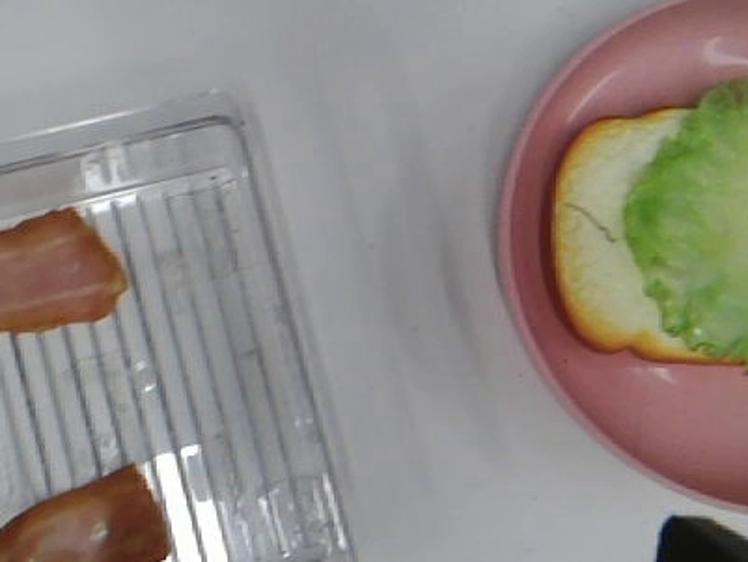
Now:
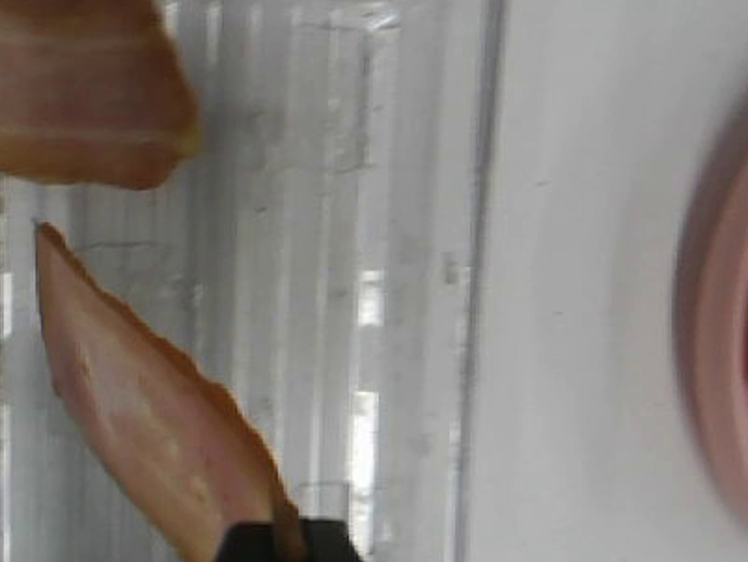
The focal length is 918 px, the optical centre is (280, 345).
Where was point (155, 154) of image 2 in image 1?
[101, 297]
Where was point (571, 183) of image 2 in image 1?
[394, 238]
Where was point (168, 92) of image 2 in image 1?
[100, 257]
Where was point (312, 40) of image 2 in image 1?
[182, 203]
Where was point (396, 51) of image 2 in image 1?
[243, 189]
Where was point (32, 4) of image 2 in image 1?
[7, 234]
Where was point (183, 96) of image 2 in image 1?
[110, 257]
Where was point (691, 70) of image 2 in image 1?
[461, 137]
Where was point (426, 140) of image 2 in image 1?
[280, 239]
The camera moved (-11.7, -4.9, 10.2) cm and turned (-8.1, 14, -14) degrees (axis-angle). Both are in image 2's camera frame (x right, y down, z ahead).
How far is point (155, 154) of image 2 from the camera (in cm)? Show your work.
Match in image 1: (101, 297)
Lens distortion: small
Corrected for the turn = (101, 297) rotated by (8.1, -14, 14) degrees = (-117, 80)
Parallax in x = -117 - 155 = -272 px
Pixels from centre = -117 - 280 = -397 px
Depth = (focal length · move right - pixels from centre · move ahead) / parallax = (918 · (-11.7) - (-397) · 10.2) / (-272) = (-10740.6 - (-4049.4)) / (-272) = -6691.2 / (-272) = 24.6 cm
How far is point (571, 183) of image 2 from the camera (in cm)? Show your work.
Match in image 1: (394, 238)
Lens distortion: small
Corrected for the turn = (394, 238) rotated by (8.1, -14, 14) degrees = (210, 109)
Parallax in x = 210 - 571 = -361 px
Pixels from centre = 210 - 280 = -70 px
Depth = (focal length · move right - pixels from centre · move ahead) / parallax = (918 · (-11.7) - (-70) · 10.2) / (-361) = (-10740.6 - (-714)) / (-361) = -10026.6 / (-361) = 27.8 cm
